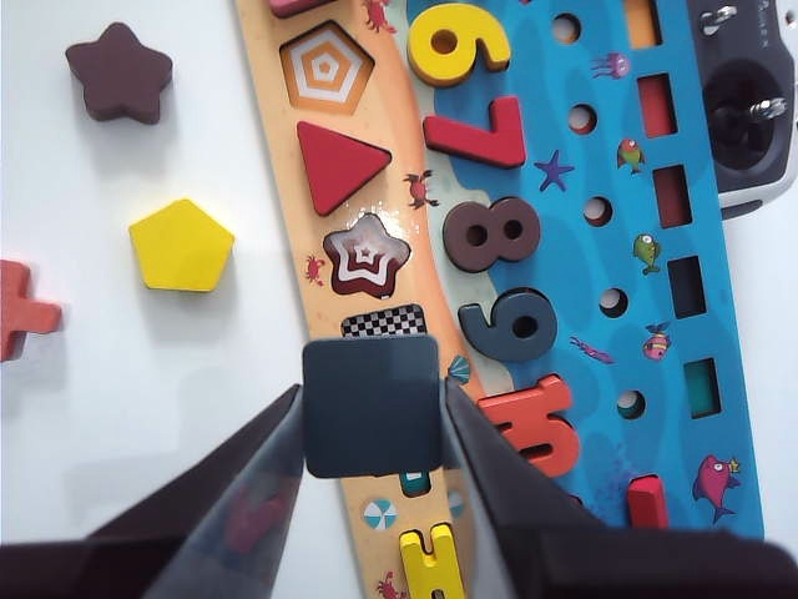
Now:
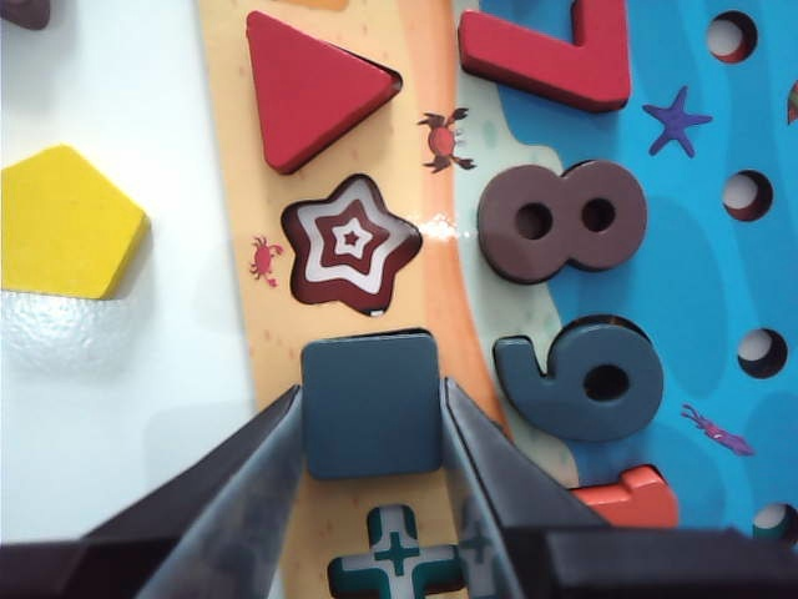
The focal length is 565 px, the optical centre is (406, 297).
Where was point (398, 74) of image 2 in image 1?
[389, 151]
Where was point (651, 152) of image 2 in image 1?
[541, 190]
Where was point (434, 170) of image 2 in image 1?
[415, 207]
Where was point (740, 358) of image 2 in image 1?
[601, 307]
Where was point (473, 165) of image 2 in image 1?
[437, 203]
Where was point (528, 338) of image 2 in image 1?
[478, 305]
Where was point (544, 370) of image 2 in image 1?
[489, 322]
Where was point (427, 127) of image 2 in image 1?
[408, 182]
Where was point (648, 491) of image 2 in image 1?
[554, 388]
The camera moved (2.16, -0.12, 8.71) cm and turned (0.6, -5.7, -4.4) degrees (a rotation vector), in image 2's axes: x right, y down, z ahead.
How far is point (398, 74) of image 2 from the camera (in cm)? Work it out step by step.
Match in image 1: (389, 151)
Lens distortion: small
Corrected for the turn = (389, 151) rotated by (-0.6, 5.7, 4.4) degrees = (456, 158)
Parallax in y = 158 - 74 = 84 px
Pixels from centre = 158 - 297 = -139 px
Depth = (focal length * move down - pixels from centre * move ahead) / parallax = (565 * (-0.12) - (-139) * 8.71) / 84 = (-67.8 - (-1210.69)) / 84 = 1142.89 / 84 = 13.6 cm
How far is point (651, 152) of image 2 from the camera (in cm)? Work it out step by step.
Match in image 1: (541, 190)
Lens distortion: small
Corrected for the turn = (541, 190) rotated by (-0.6, 5.7, 4.4) degrees = (610, 206)
Parallax in y = 206 - 152 = 54 px
Pixels from centre = 206 - 297 = -91 px
Depth = (focal length * move down - pixels from centre * move ahead) / parallax = (565 * (-0.12) - (-91) * 8.71) / 54 = (-67.8 - (-792.61)) / 54 = 724.81 / 54 = 13.4 cm
